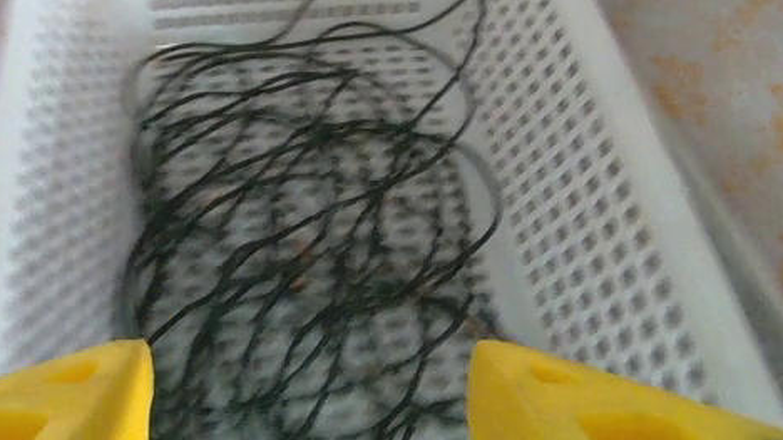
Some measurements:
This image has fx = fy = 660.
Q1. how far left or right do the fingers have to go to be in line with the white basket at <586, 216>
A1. It's 12.4 cm right.

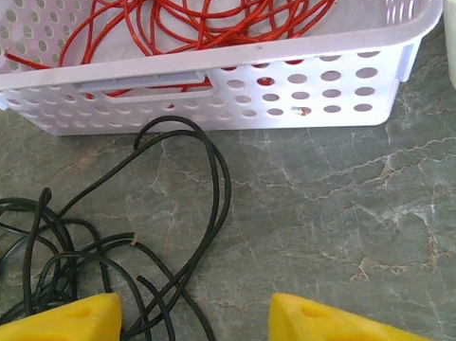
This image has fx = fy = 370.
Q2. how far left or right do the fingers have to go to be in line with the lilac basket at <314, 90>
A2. It's 5.7 cm right.

